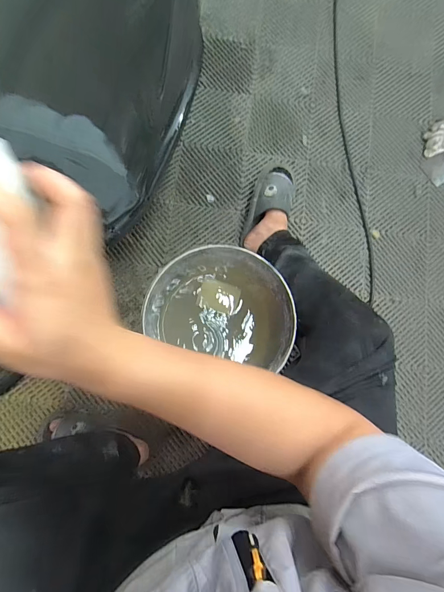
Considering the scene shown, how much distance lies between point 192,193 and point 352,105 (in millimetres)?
585

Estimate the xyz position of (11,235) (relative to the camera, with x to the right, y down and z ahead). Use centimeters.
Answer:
(-12.9, -3.7, 19.9)

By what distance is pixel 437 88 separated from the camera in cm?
103.0

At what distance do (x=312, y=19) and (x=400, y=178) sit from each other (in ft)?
1.894

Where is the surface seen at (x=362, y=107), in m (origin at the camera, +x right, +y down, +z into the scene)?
(0.445, -0.599, 1.030)

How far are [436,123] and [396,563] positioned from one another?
4.020ft

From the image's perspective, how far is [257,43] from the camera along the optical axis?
1.027 metres

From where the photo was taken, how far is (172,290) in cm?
80.4

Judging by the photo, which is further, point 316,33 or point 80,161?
point 316,33

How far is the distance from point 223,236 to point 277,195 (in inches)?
7.86

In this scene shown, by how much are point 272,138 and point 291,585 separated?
1067 millimetres

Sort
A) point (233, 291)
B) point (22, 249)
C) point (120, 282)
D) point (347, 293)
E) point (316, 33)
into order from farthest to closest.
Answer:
point (316, 33), point (120, 282), point (233, 291), point (347, 293), point (22, 249)

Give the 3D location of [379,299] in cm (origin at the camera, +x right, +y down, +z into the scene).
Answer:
(48.6, 1.1, 100.3)

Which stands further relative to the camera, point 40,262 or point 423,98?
point 423,98

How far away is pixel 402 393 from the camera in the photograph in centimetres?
101.8

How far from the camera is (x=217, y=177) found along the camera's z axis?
1.006 metres

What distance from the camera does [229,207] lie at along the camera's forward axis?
0.997 m

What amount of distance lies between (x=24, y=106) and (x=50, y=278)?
0.172 meters

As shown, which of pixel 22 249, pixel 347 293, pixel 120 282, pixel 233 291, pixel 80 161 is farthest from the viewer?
pixel 120 282

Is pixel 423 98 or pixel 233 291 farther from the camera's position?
pixel 423 98

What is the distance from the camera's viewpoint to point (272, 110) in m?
1.025

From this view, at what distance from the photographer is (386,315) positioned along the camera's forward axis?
1.006 metres

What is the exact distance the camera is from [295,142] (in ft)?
3.357
